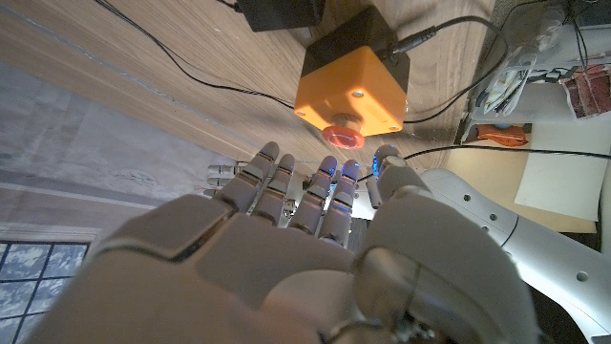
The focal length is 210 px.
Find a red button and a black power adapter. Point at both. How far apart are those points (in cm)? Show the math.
Red button: pixel (344, 136), depth ≈ 18.6 cm
Black power adapter: pixel (282, 12), depth ≈ 14.6 cm
Offset in the image plane ≈ 8.6 cm
Depth offset = 18.6 - 14.6 = 4.0 cm
Total distance = √(offset in the image plane² + depth offset²) = √(8.6² + 4.0²) = 9.5 cm
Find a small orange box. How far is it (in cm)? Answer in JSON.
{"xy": [353, 80], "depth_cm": 15.7}
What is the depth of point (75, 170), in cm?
47.7
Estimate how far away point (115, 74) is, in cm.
35.0
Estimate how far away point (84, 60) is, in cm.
32.6
